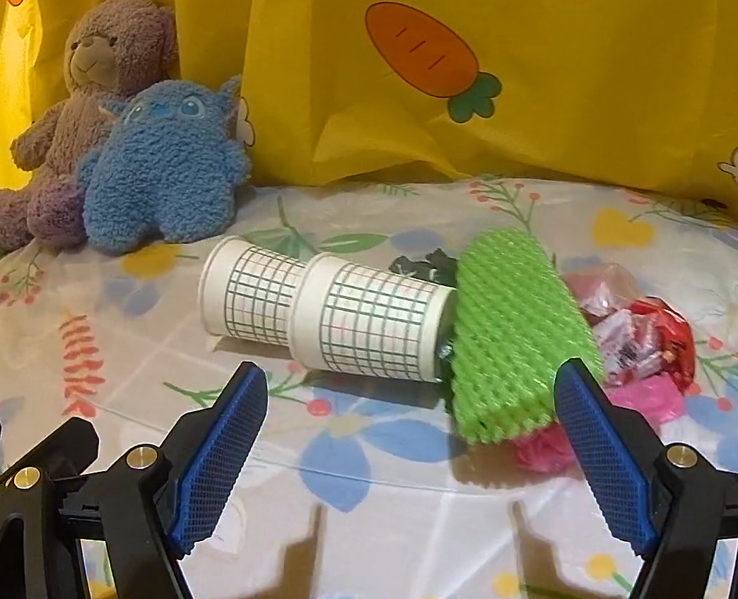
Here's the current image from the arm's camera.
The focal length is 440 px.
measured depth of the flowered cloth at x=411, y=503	19.0 centimeters
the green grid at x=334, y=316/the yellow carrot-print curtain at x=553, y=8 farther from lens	The yellow carrot-print curtain
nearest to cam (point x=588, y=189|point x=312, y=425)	Point x=312, y=425
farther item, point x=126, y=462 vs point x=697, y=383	Point x=697, y=383
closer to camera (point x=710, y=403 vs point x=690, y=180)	Point x=710, y=403
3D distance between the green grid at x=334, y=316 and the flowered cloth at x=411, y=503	10.0 centimeters
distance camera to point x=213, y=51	42.4 centimeters
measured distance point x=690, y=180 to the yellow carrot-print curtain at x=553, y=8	21.4 centimeters
